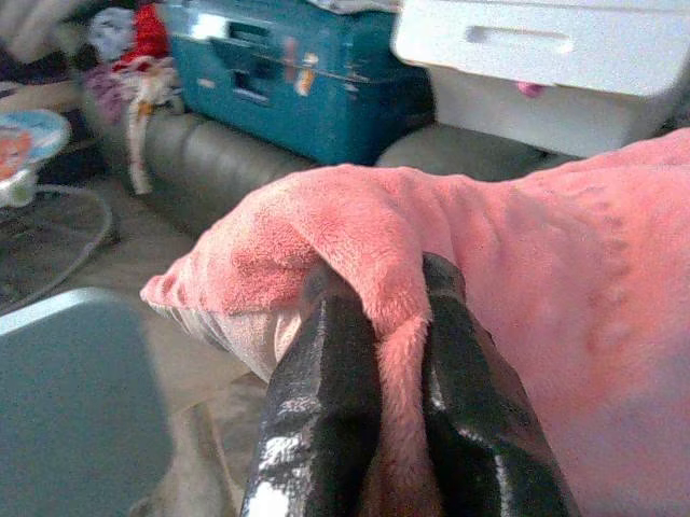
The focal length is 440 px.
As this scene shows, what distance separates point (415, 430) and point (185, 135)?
1.091 metres

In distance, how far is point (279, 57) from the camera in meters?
0.787

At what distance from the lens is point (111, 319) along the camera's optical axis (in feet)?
0.982

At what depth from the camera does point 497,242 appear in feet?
0.397

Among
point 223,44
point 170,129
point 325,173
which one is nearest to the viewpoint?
point 325,173

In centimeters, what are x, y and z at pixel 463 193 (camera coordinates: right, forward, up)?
(3.5, 13.3, 2.0)

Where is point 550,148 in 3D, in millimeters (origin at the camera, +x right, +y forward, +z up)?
(296, 637, 160)

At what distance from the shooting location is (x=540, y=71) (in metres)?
0.531

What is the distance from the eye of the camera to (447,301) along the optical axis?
7.0cm

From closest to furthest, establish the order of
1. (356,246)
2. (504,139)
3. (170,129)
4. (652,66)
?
(356,246) < (652,66) < (504,139) < (170,129)

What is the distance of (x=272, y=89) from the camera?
2.735 ft

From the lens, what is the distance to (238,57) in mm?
852

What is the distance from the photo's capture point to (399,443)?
0.059m

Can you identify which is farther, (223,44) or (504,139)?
(223,44)

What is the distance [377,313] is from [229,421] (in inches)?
37.02

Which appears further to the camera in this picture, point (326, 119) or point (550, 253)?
point (326, 119)

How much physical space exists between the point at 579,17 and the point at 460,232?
0.517 metres

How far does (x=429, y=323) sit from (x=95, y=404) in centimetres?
32.1

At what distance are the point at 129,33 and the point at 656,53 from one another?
1218 millimetres

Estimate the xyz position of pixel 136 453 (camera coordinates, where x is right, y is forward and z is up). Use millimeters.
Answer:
(-168, 348, -156)

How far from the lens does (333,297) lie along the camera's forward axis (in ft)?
0.229

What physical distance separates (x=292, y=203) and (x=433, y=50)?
593 millimetres

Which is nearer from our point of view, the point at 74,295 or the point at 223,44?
the point at 74,295
